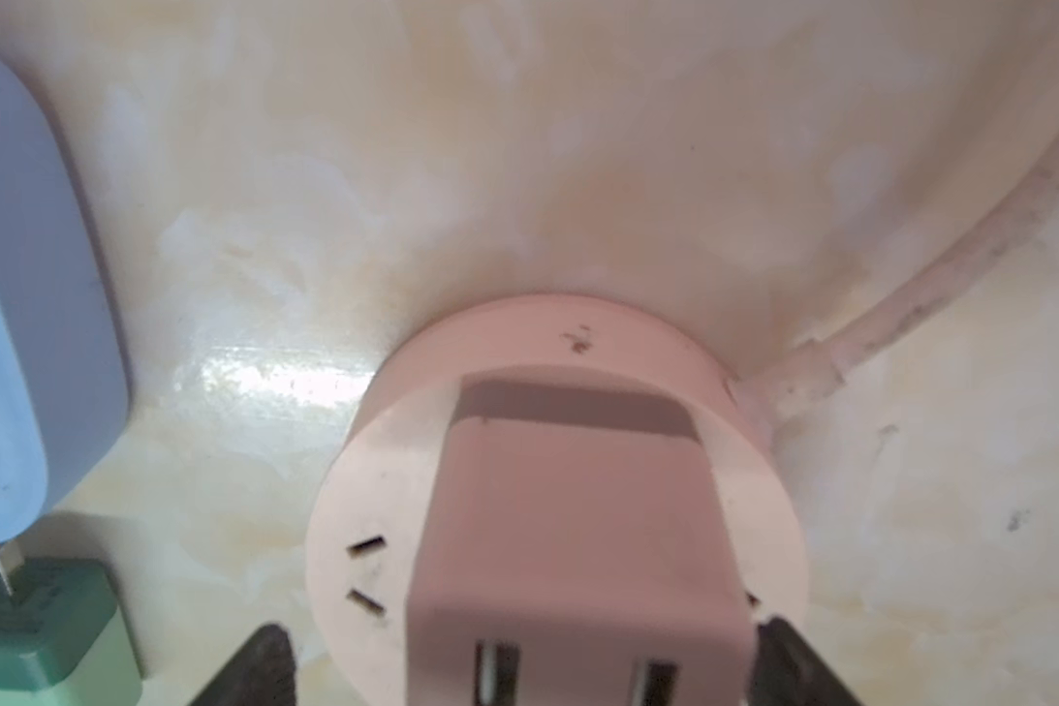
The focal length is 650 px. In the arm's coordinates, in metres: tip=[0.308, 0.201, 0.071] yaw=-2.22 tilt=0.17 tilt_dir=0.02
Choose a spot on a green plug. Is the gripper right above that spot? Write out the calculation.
Green plug: pixel (19, 661)
Spot straight below the gripper: (507, 663)
Gap right in the picture: about -0.119 m
Gap up in the picture: about -0.049 m
Picture right, in the arm's axes = (cos(yaw), sin(yaw)) = (cos(-2.22), sin(-2.22)) = (-0.605, -0.797)
Picture up, in the arm's axes = (-sin(yaw), cos(yaw)) = (0.797, -0.605)
Move = gap right * picture right + gap up * picture up = -0.119 * (-0.605, -0.797) + (-0.049) * (0.797, -0.605) = (0.033, 0.124) m
Target = tip + move = (0.308, 0.201) + (0.033, 0.124) = (0.341, 0.325) m
Distance to move = sqrt(0.033^2 + 0.124^2) = 0.128 m
Lined up (within 0.02 m)? 0.128 >= 0.02, so no
